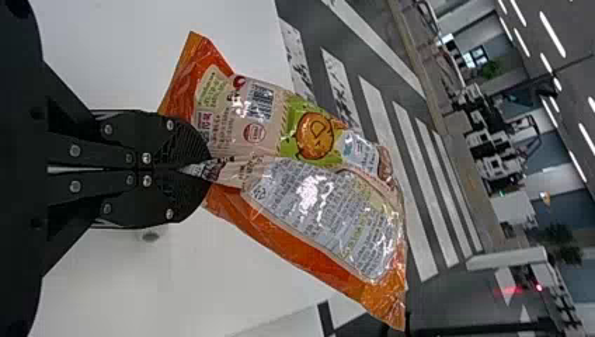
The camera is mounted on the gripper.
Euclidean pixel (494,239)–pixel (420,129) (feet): 10.6
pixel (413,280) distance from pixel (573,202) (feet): 38.8
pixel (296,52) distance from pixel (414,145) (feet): 8.2
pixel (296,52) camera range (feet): 8.0
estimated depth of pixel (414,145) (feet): 13.9
